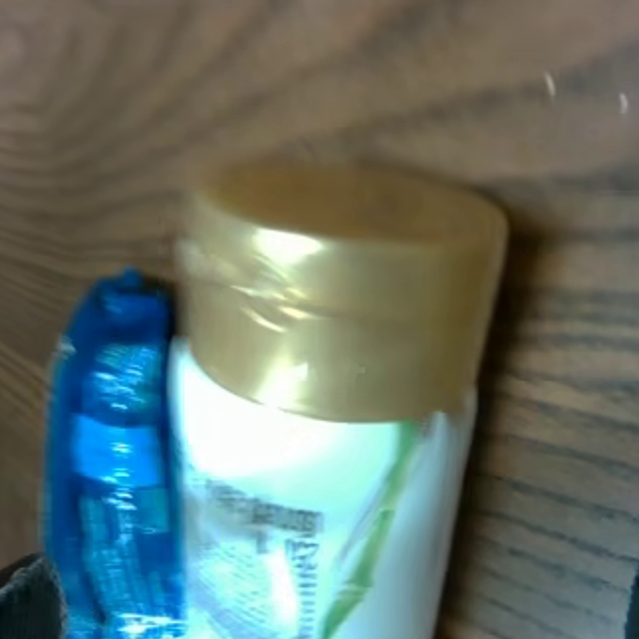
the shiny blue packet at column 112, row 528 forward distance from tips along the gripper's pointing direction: 6.1 centimetres
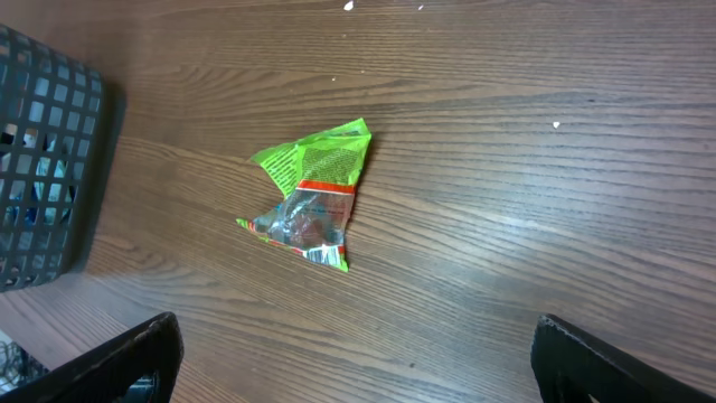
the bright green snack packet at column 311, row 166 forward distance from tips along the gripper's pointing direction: 28.1 centimetres
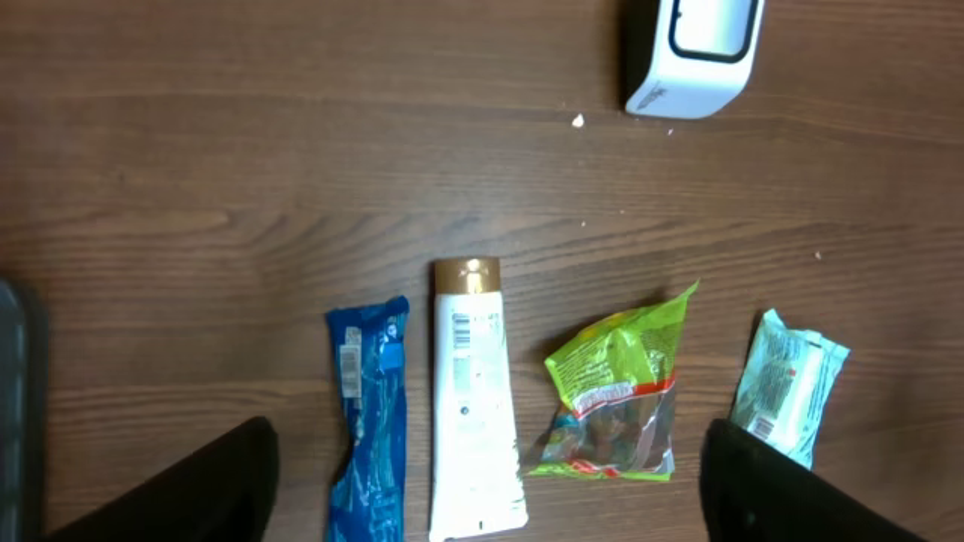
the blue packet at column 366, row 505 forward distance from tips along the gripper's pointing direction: 16.2 centimetres
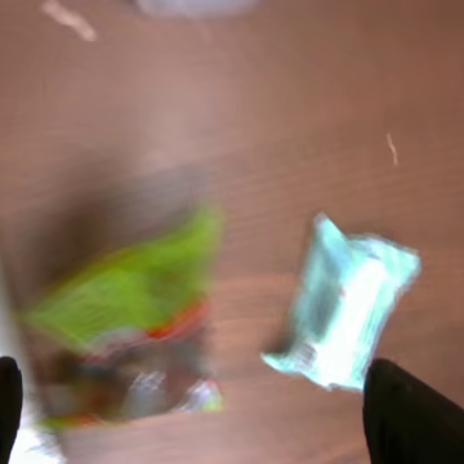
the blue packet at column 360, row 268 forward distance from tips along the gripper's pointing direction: 19.3 centimetres
